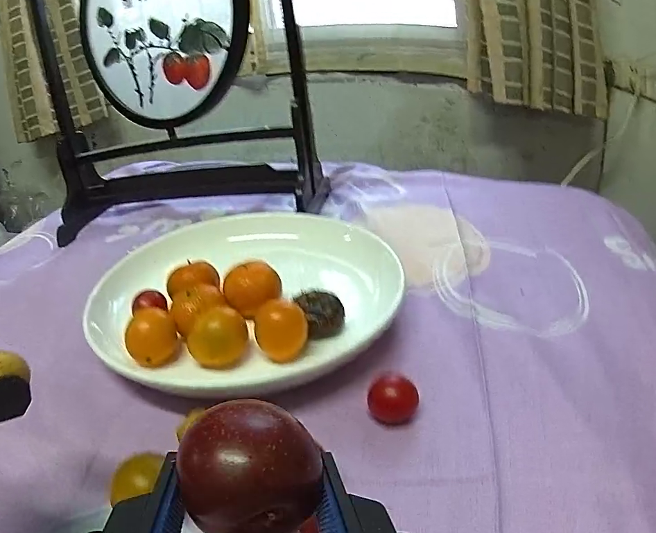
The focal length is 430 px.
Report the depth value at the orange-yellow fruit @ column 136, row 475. Approximately 17.2 centimetres.
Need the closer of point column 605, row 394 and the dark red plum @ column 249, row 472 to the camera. The dark red plum @ column 249, row 472.
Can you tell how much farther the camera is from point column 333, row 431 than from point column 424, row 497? Approximately 4.1 centimetres.
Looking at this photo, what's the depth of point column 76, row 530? Approximately 16.7 centimetres.
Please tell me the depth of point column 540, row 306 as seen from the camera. Approximately 32.6 centimetres.
